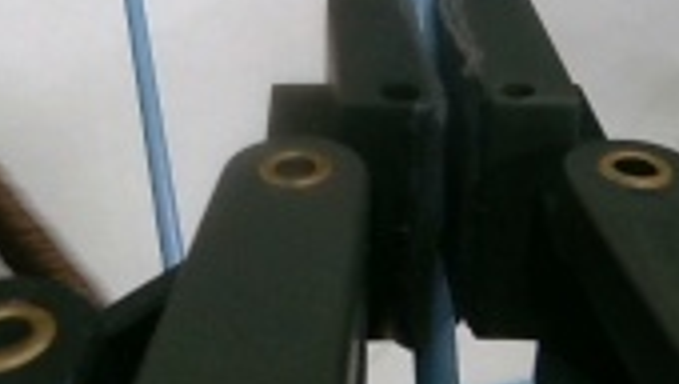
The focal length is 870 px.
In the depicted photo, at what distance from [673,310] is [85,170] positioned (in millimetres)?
324

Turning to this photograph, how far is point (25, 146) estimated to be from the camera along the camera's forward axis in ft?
1.174

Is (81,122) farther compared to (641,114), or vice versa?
(641,114)

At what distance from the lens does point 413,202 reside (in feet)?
0.294

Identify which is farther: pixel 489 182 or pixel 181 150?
pixel 181 150

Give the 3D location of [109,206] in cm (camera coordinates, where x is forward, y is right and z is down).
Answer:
(35.3, -9.2, 0.5)

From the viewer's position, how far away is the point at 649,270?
0.218ft

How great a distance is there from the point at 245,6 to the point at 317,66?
5.1 centimetres

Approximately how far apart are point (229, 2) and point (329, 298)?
1.305 ft

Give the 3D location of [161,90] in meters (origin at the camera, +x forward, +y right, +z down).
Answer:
(0.395, -0.081, -0.047)

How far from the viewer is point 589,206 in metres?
0.074

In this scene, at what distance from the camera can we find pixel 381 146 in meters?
0.088

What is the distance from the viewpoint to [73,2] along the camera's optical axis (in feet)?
1.351

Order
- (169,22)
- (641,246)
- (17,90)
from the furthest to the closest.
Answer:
(169,22)
(17,90)
(641,246)

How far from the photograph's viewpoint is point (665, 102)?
498 millimetres

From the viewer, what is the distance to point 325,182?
78 millimetres

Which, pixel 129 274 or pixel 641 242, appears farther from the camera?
pixel 129 274

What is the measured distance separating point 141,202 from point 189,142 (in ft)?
0.128

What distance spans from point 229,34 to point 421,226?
35.6 centimetres

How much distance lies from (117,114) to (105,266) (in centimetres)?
7.7

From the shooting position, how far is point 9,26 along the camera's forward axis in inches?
15.44

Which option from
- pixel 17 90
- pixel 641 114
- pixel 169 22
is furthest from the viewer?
pixel 641 114

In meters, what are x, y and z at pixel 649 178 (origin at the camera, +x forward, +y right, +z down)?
(0.078, 0.028, -0.001)
